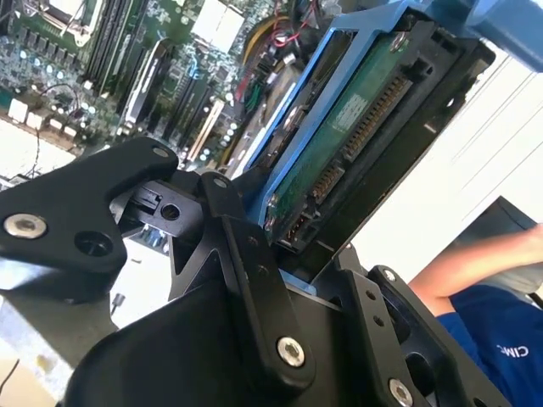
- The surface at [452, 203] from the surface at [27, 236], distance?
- Just about 554 millimetres.
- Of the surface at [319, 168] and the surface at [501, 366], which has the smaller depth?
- I'd say the surface at [319, 168].
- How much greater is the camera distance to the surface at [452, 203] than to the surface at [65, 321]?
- The gap is 448 millimetres.
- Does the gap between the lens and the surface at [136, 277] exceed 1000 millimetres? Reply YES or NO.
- NO
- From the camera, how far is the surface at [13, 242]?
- 61 millimetres or so.
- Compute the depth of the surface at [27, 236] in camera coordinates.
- The depth is 63 millimetres.
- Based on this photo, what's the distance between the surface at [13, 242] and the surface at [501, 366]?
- My estimate is 833 millimetres.
